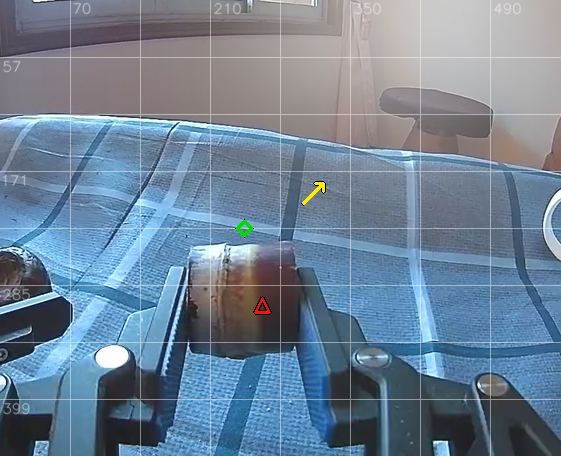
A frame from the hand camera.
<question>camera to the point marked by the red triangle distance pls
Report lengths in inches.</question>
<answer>Approx. 4.1 inches.</answer>
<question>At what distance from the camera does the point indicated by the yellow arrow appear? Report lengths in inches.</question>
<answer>Approx. 13.9 inches.</answer>
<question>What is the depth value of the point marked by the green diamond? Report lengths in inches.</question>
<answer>Approx. 12.8 inches.</answer>
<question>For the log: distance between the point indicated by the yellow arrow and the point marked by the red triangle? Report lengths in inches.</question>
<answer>Approx. 10.2 inches.</answer>
